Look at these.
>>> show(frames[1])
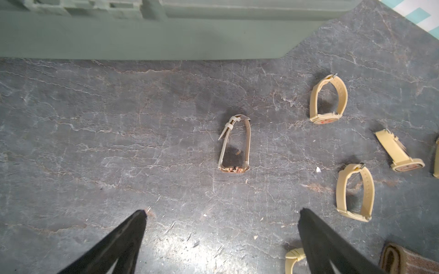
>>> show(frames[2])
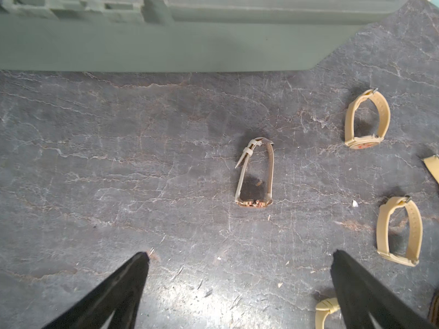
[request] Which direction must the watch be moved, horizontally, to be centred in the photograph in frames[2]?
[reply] left
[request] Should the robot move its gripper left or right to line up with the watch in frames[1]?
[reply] right
